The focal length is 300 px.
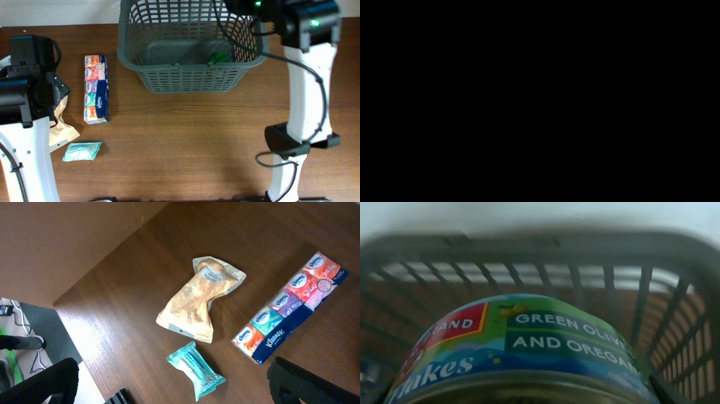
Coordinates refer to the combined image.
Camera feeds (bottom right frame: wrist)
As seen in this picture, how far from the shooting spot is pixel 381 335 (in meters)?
0.405

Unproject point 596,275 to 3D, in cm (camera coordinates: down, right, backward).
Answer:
(-3.0, 6.0, -32.1)

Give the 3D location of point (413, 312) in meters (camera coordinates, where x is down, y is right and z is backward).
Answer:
(0.015, -0.193, -0.451)

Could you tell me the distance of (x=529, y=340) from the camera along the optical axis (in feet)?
0.219

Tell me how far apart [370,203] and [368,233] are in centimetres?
10.0

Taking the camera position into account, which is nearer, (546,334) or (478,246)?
(546,334)

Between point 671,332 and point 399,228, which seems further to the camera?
point 399,228

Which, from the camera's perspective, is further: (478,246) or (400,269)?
(400,269)

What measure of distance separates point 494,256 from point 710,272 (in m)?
0.208

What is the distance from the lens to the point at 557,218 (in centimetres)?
41.3

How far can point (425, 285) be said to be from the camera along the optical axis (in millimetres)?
419

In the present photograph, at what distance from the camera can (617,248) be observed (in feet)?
0.928

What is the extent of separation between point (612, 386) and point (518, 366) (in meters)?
0.019

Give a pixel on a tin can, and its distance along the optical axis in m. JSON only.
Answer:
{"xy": [521, 348], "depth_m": 0.064}

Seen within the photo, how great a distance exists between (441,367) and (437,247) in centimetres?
30.4

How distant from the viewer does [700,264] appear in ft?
0.854

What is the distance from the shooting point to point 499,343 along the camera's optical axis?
0.216 ft

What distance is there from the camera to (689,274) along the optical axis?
0.909ft
